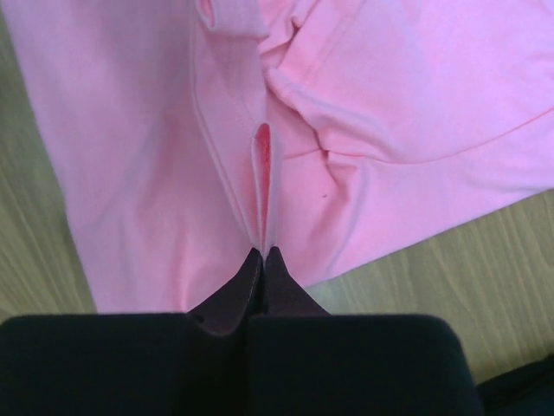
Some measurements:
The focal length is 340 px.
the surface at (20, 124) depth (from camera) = 216 mm
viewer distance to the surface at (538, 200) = 251 mm
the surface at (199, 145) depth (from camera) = 214 mm
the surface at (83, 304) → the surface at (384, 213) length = 217 mm
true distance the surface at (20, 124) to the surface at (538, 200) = 363 mm
